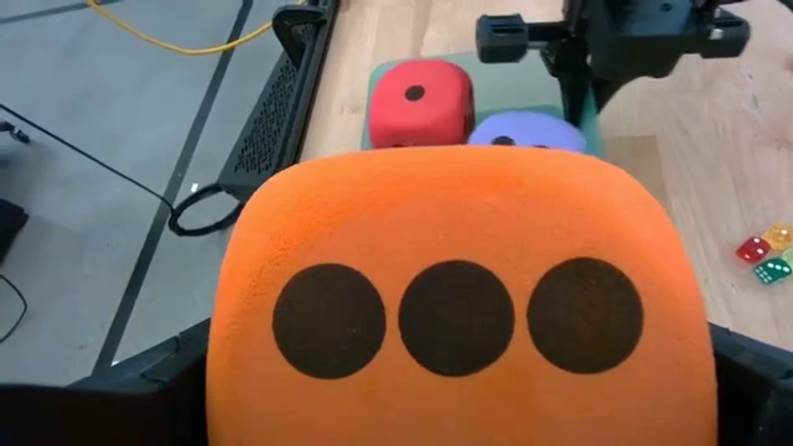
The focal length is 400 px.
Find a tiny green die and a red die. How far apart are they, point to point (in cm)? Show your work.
Tiny green die: at (772, 270), depth: about 27.2 cm
Red die: at (423, 94), depth: about 32.1 cm
Gap across the image: about 27.3 cm
Depth gap = 32.1 - 27.2 = 4.9 cm
Straight-line distance = sqrt(gap across the image^2 + depth gap^2) = sqrt(27.3^2 + 4.9^2) = 27.7 cm
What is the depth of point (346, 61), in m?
0.490
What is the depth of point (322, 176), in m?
0.066
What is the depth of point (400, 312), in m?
0.061
